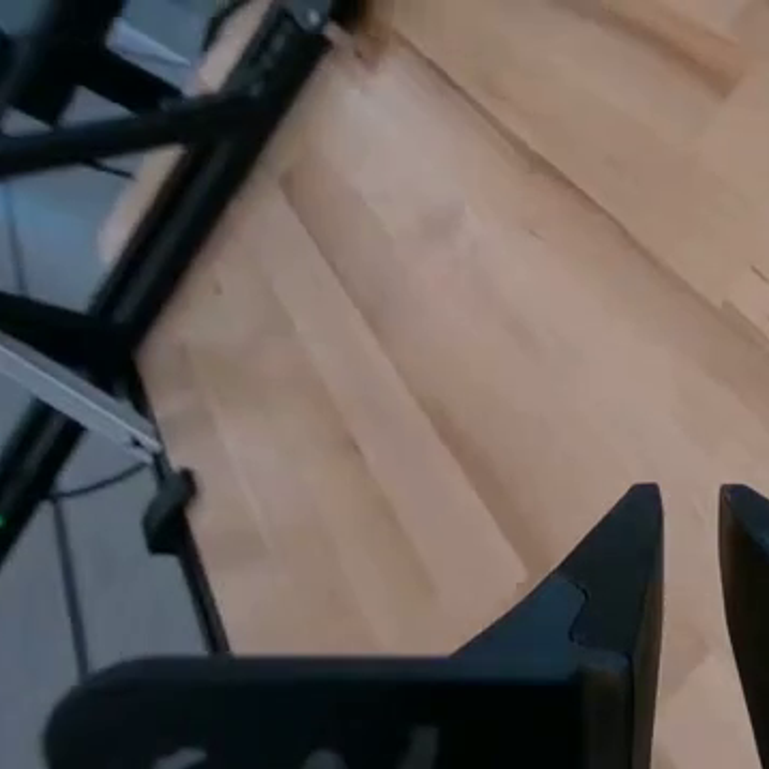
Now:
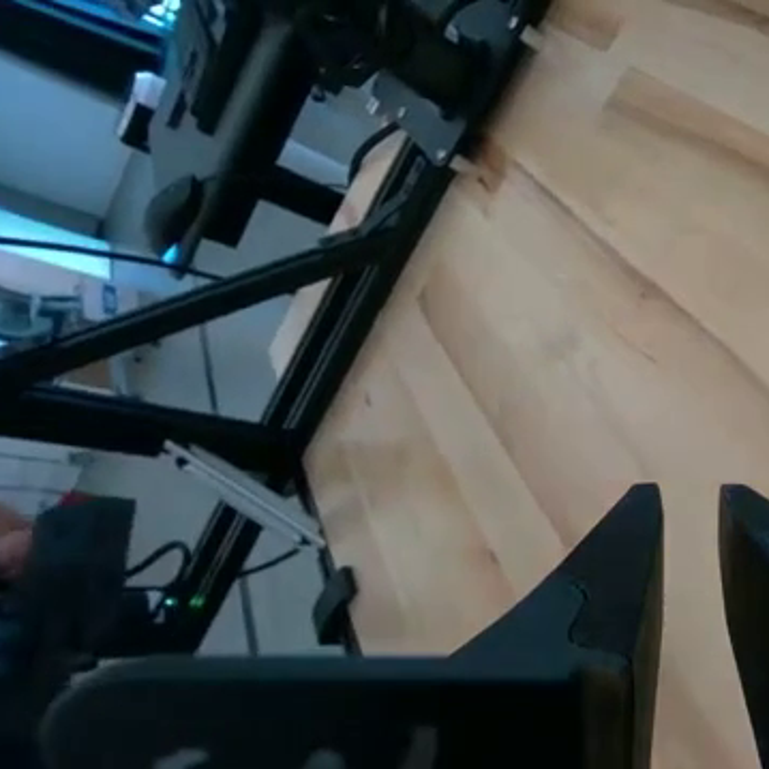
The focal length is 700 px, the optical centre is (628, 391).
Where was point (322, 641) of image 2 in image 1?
[152, 549]
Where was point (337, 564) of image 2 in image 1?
[174, 466]
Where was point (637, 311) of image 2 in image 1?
[524, 188]
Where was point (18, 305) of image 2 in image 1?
out of view
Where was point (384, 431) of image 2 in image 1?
[236, 323]
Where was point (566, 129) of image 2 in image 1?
[456, 0]
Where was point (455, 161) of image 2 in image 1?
[328, 28]
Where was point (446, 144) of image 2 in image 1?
[319, 7]
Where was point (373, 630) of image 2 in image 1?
[220, 542]
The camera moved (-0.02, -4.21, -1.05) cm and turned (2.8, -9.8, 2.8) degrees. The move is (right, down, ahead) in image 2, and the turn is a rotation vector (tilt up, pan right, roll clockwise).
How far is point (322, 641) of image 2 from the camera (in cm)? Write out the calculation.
In image 1: (152, 549)
Lens distortion: small
Without the rotation = (152, 549) rotated by (-2.8, 9.8, -2.8) degrees = (314, 588)
Shift in y = 588 - 641 = -53 px
Pixels from centre = 588 - 391 = 197 px
Depth = (focal length × move down - pixels from centre × move ahead) / shift = (700 × (-4.21) - 197 × (-1.05)) / (-53) = (-2947 - (-206.85)) / (-53) = -2740.15 / (-53) = 51.7 cm
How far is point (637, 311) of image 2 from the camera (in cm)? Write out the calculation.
In image 1: (524, 188)
Lens distortion: small
Without the rotation = (524, 188) rotated by (-2.8, 9.8, -2.8) degrees = (636, 229)
Shift in y = 229 - 311 = -82 px
Pixels from centre = 229 - 391 = -162 px
Depth = (focal length × move down - pixels from centre × move ahead) / shift = (700 × (-4.21) - (-162) × (-1.05)) / (-82) = (-2947 - 170.1) / (-82) = -3117.1 / (-82) = 38.0 cm
